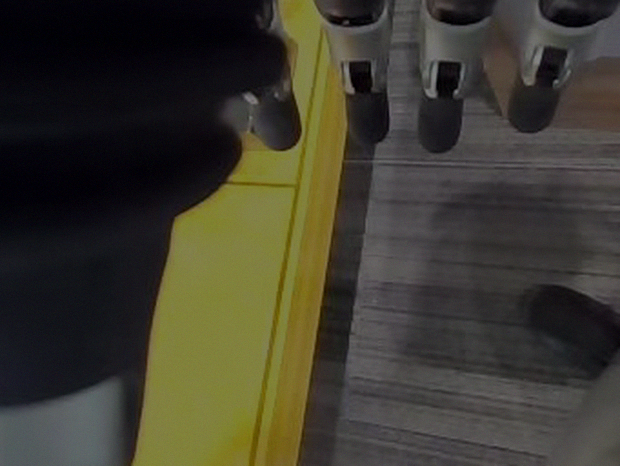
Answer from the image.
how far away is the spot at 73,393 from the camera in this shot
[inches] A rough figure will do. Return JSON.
{"result_in": 3}
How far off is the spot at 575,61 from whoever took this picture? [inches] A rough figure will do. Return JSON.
{"result_in": 6}
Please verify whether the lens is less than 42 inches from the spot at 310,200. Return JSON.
{"result": true}
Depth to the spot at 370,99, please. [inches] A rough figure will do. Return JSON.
{"result_in": 8}
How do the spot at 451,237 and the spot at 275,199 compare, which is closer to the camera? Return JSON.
{"result": "spot at 275,199"}
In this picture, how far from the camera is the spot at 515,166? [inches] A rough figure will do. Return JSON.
{"result_in": 24}
